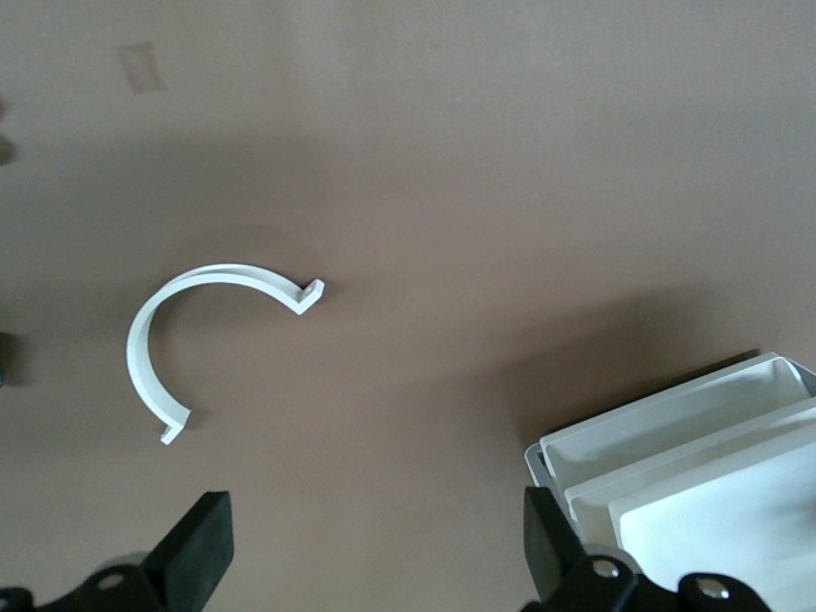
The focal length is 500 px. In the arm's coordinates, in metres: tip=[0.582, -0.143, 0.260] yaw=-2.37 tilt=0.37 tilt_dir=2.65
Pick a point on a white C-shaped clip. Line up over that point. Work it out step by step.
White C-shaped clip: at (139, 337)
Going straight down, the gripper lands at: (359, 253)
Gap right in the picture ≈ -0.182 m
Gap up in the picture ≈ -0.055 m
Picture right, in the arm's axes = (cos(yaw), sin(yaw)) = (cos(-2.37), sin(-2.37)) = (-0.717, -0.697)
Picture up, in the arm's axes = (-sin(yaw), cos(yaw)) = (0.697, -0.717)
Move = gap right * picture right + gap up * picture up = -0.182 * (-0.717, -0.697) + (-0.055) * (0.697, -0.717) = (0.092, 0.166) m
New position = tip + move = (0.582, -0.143) + (0.092, 0.166) = (0.674, 0.023) m
Length of the move = sqrt(0.092^2 + 0.166^2) = 0.190 m
Already lined up (within 0.02 m)? 0.190 >= 0.02, so no
